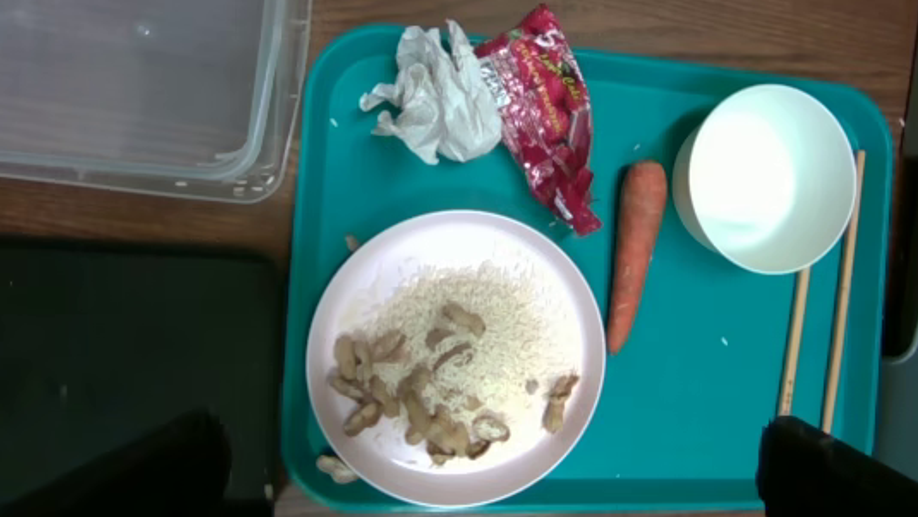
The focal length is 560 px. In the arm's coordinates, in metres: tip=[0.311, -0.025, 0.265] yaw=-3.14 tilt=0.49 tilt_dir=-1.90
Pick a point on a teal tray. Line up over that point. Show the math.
Teal tray: pixel (687, 378)
Spot straight below the gripper: (422, 296)
Offset right in the image ~ 0.187 m
Offset up in the image ~ -0.059 m
Image right, in the arm's axes = (cos(yaw), sin(yaw)) = (cos(-3.14), sin(-3.14)) = (-1.000, -0.002)
Image up, in the arm's axes = (-sin(yaw), cos(yaw)) = (0.002, -1.000)
Move = offset right * image right + offset up * image up = 0.187 * (-1.000, -0.002) + (-0.059) * (0.002, -1.000) = (-0.187, 0.059) m
Target = tip + move = (0.311, -0.025) + (-0.187, 0.059) = (0.124, 0.034) m
Length of the move = sqrt((-0.187)**2 + 0.059**2) = 0.196 m
Lined up to begin with (within 0.02 m)? 0.196 >= 0.02, so no
